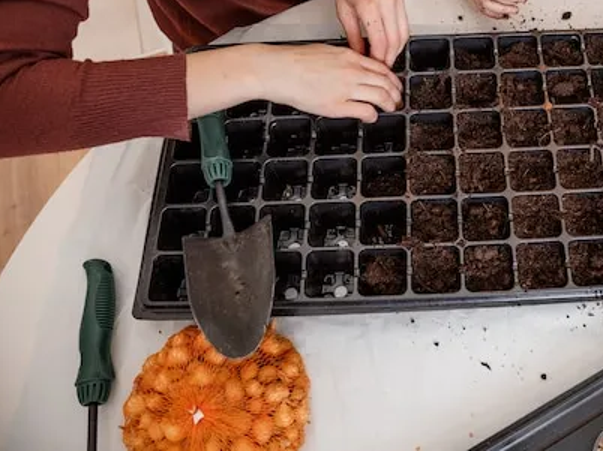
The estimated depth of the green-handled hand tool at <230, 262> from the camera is 0.923 meters.
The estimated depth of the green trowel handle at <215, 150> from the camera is 0.970 meters.
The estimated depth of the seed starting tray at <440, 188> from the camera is 0.988 meters.
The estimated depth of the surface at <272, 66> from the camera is 0.960 meters.
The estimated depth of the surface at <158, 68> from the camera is 0.927 meters.
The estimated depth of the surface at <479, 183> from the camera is 0.987 meters.
